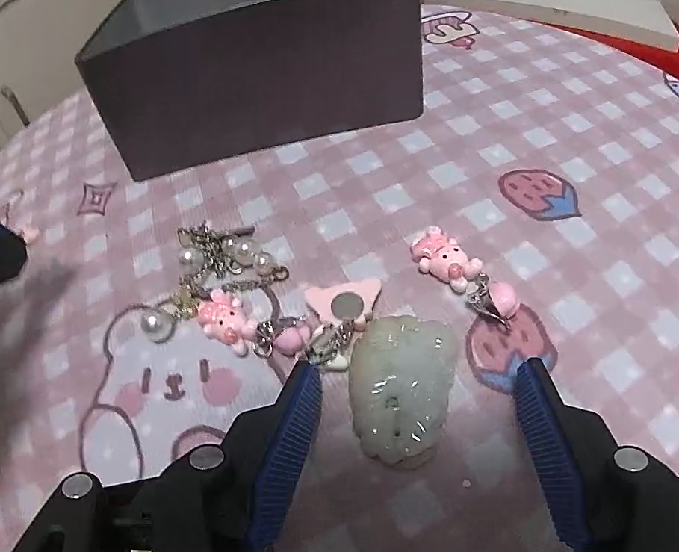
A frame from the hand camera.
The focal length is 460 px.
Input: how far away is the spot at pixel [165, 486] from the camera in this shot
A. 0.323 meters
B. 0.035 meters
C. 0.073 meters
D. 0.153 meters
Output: C
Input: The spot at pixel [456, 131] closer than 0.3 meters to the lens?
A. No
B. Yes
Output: B
